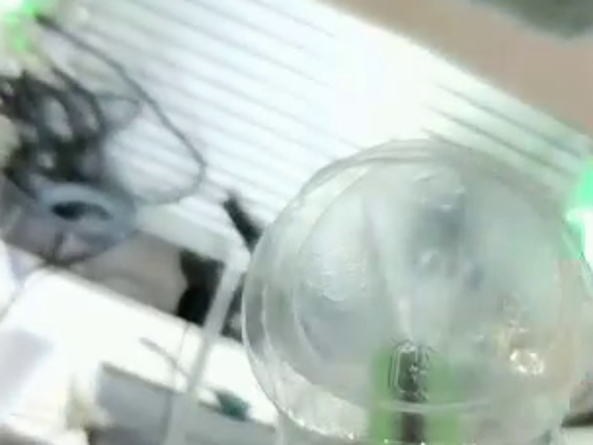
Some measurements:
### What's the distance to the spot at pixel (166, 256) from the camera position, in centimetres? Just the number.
101.3

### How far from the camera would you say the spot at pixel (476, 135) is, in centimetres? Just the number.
76.0

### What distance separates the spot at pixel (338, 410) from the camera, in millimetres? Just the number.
100

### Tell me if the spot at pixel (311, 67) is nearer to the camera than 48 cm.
No

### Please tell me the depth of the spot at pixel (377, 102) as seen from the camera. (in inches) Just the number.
30.1

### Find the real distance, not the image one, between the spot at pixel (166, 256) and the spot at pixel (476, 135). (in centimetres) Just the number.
48.0

